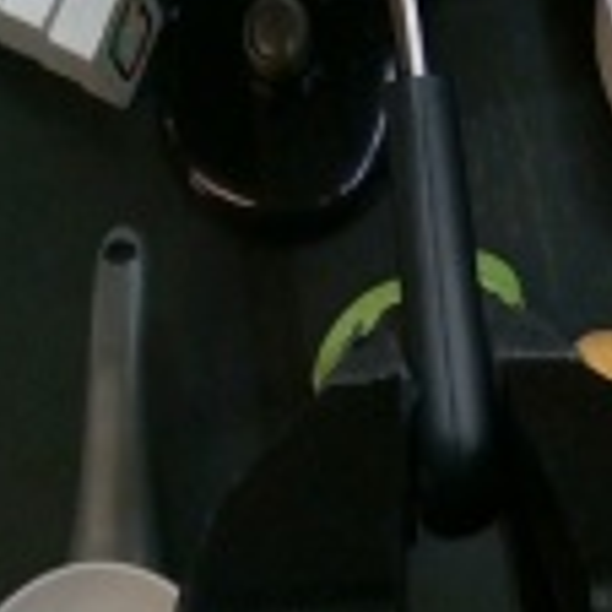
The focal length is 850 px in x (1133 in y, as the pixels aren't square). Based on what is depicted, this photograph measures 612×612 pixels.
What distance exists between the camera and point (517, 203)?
1.047 feet

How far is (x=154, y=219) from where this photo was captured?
0.340 meters

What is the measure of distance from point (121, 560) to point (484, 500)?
0.660 feet

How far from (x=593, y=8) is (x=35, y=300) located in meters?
0.237

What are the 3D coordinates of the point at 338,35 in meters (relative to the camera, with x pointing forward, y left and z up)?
(0.329, -0.013, 0.079)

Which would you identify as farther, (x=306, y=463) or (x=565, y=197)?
(x=565, y=197)

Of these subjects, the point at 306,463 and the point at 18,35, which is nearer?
the point at 306,463

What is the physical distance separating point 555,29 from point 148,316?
0.181 meters

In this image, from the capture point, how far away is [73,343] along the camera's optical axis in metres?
0.335

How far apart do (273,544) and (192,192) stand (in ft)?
0.853

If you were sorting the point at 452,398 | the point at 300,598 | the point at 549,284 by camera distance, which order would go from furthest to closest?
the point at 549,284, the point at 452,398, the point at 300,598

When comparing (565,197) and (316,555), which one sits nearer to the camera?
(316,555)

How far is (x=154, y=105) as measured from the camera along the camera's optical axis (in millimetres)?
351

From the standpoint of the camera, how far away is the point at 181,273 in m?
0.334

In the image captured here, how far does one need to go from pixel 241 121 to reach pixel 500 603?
163 mm

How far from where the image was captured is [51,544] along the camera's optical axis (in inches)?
12.56

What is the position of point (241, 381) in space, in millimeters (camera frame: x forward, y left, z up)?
(321, 23, -21)

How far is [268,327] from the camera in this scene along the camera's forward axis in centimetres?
32.4

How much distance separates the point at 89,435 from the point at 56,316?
0.059 metres

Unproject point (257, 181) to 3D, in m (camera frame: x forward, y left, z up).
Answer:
(0.322, 0.018, 0.035)

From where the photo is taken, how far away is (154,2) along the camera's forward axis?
0.344 meters

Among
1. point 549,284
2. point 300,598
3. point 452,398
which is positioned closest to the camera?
point 300,598

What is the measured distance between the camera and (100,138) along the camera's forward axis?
352mm
